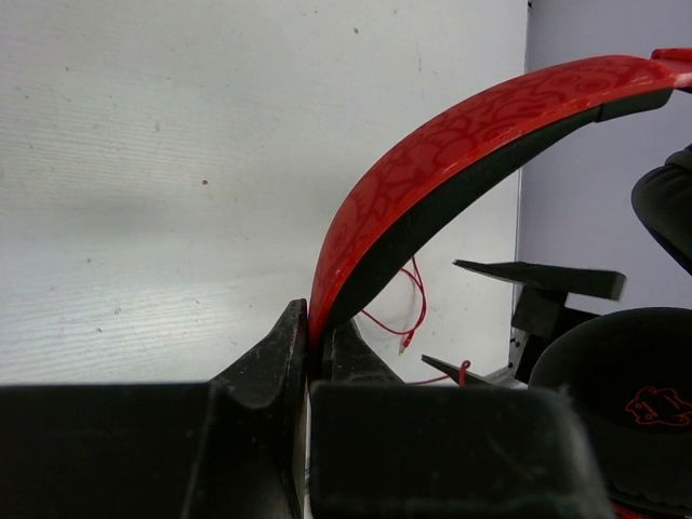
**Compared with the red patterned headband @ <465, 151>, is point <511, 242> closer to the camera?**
no

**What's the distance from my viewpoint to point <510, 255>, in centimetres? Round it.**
75 cm

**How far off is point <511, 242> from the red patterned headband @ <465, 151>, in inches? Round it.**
28 in

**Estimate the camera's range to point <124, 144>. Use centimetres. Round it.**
33 cm

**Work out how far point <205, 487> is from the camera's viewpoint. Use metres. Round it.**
0.04 m

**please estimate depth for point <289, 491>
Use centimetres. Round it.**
8 cm

